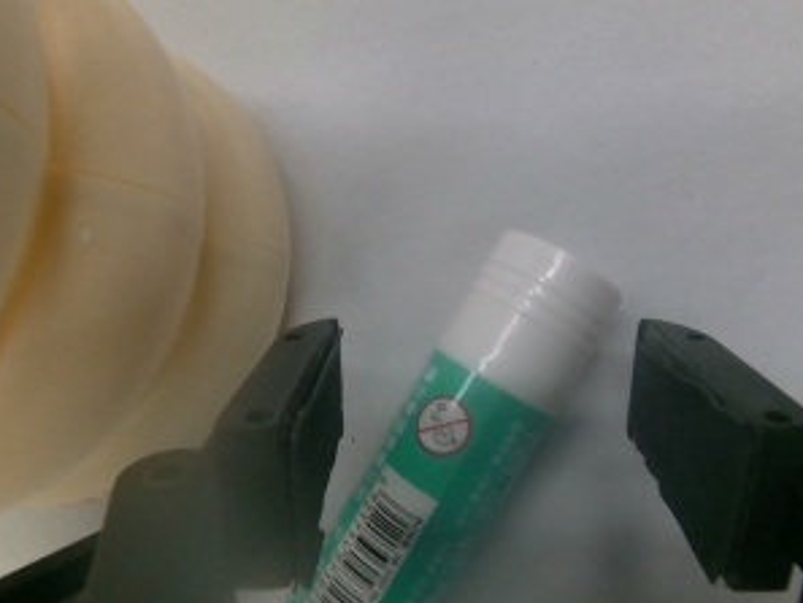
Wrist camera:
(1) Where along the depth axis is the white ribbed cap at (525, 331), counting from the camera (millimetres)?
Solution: From the viewpoint of this photo, the white ribbed cap at (525, 331) is 98 millimetres away.
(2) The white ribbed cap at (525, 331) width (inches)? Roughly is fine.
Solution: To grasp the white ribbed cap at (525, 331), the gripper must open about 1 inch.
